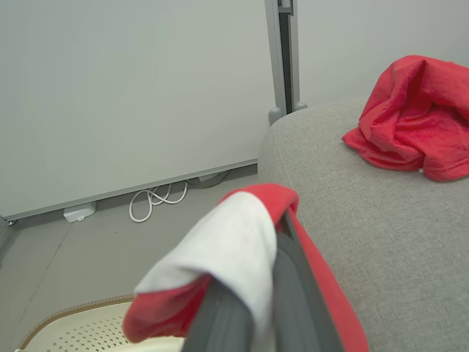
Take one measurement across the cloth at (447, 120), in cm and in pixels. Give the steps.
Physical span ≈ 12.0 cm
Opposite edges: (434, 179), (460, 66)
Span in the image = sqrt((460 - 434)^2 + (179 - 66)^2) = 116 px
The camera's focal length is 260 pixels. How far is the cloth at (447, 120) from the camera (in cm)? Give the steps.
Distance = focal length * physical span / span in the image = 260 * 12.0 / 116 = 26.9 cm
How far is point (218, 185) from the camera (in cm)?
90.4
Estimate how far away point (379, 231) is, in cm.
23.9
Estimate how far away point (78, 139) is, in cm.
69.3
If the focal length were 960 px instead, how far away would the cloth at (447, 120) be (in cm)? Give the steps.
Distance = focal length * physical span / span in the image = 960 * 12.0 / 116 = 99.3 cm
